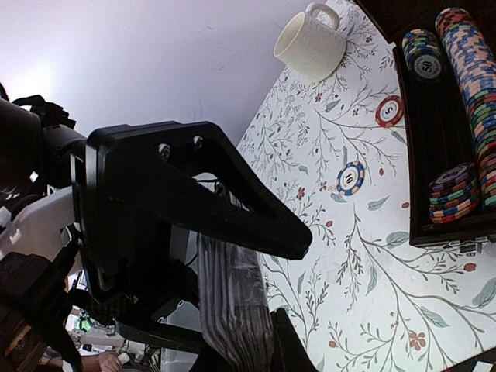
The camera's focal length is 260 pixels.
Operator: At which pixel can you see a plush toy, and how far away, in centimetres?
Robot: not in this picture
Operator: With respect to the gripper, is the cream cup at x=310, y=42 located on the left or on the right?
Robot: right
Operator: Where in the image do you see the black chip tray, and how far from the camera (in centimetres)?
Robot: x=465, y=101, 13.7 centimeters
